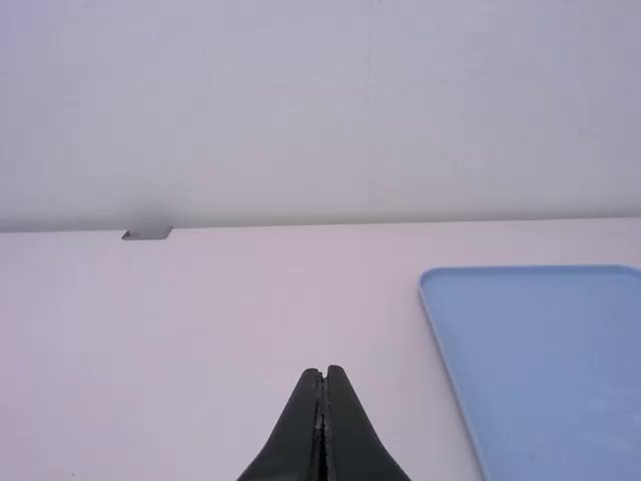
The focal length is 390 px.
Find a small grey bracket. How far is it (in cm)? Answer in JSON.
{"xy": [150, 232], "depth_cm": 57.0}
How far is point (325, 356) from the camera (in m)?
0.365
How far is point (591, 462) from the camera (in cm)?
27.2
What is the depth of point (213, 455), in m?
0.284
